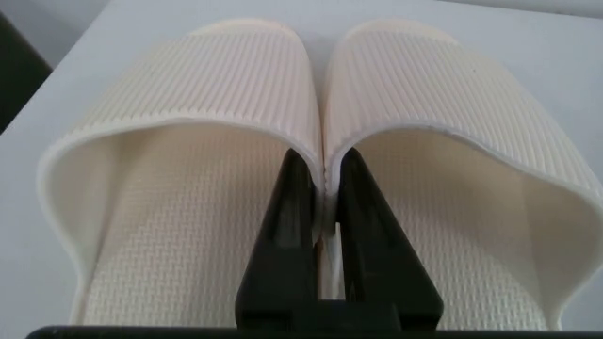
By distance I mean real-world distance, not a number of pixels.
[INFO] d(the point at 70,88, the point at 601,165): 34.9 cm
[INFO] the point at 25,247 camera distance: 15.5 cm
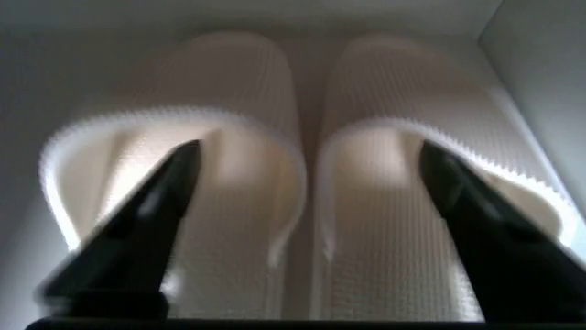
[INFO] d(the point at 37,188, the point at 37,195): 0.5 cm
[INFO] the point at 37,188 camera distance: 17.9 cm
